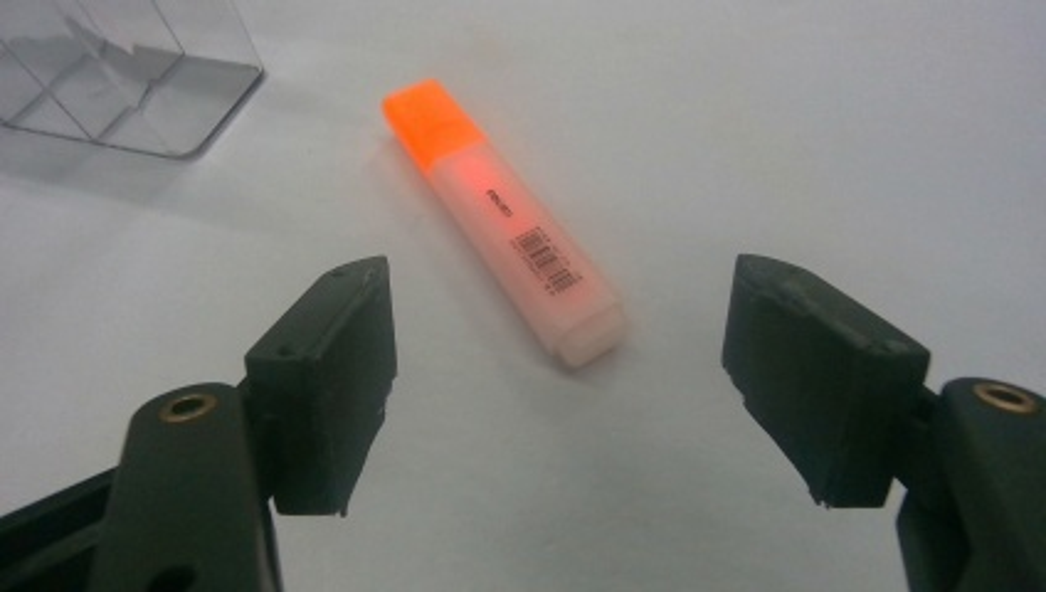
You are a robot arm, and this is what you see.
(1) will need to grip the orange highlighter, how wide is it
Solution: Looks like 2.3 cm.
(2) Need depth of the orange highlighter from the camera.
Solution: The orange highlighter sits about 16.0 cm away.
